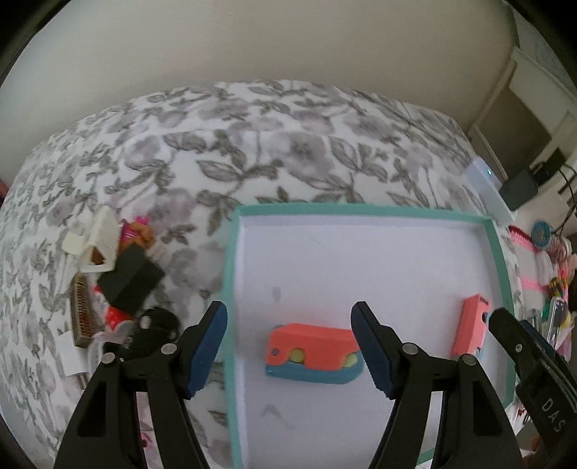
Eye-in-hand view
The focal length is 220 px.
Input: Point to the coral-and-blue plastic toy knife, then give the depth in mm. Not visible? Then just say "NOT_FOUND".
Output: (310, 351), 138mm
